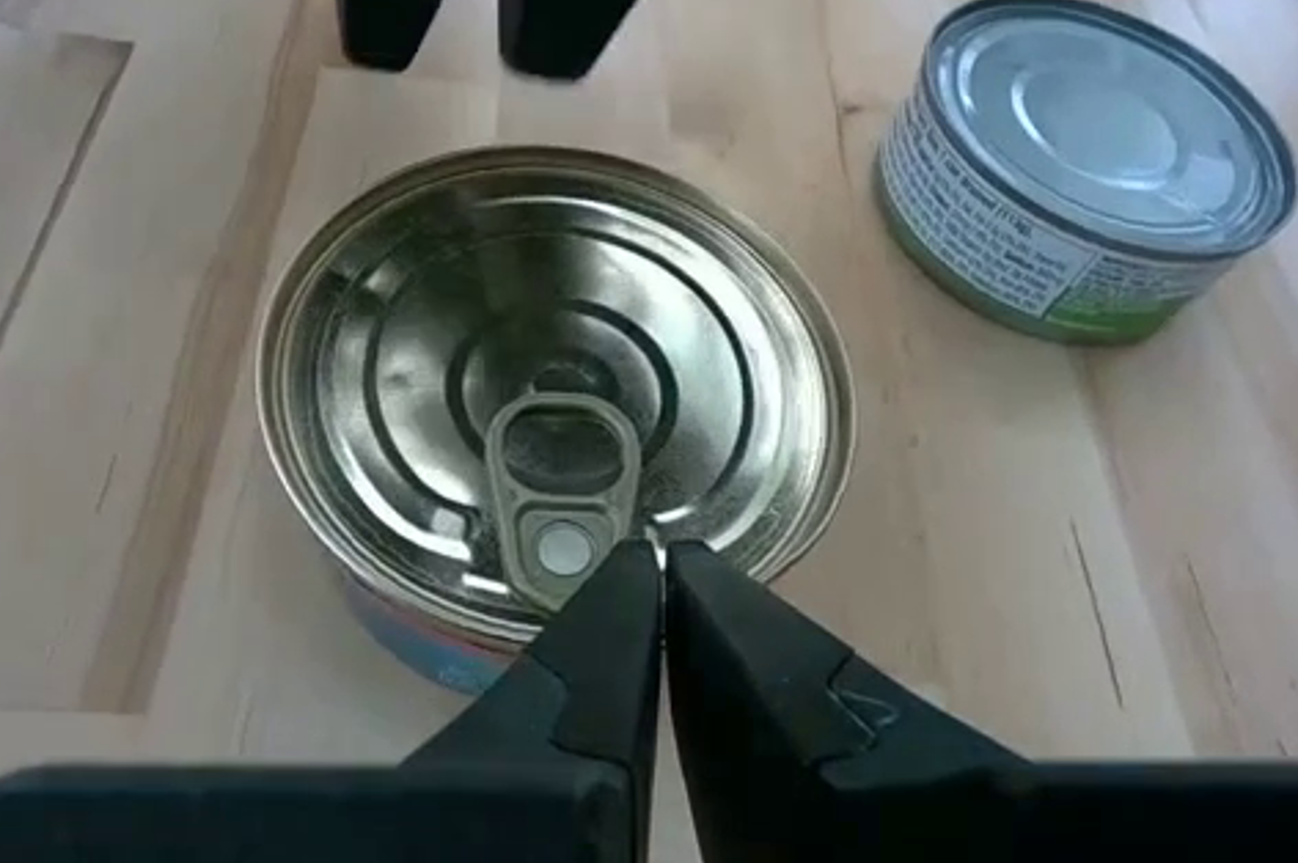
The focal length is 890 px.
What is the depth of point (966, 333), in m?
0.19
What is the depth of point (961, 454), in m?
0.17
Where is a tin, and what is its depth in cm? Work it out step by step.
Position in the image: (1087, 180)
Edges: (914, 93), (1241, 257)
Size in pixels = √((1241 − 914)² + (257 − 93)²) = 366 px
Physical size ≈ 7.2 cm
Distance from the camera = focal length × physical size / size in pixels = 890 × 7.2 / 366 = 17.5 cm
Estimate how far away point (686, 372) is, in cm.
13.5
